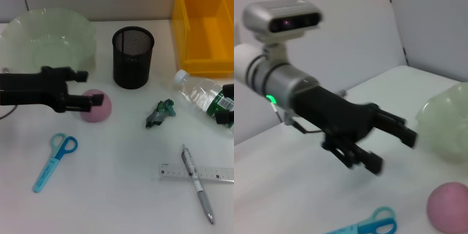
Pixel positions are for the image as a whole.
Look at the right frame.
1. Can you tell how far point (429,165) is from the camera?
~54.5 cm
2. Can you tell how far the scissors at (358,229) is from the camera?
~47.3 cm
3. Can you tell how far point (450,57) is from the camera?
~78.5 cm
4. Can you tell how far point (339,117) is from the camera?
~40.9 cm
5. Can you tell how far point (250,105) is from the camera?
~87.8 cm
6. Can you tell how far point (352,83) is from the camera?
~96.4 cm
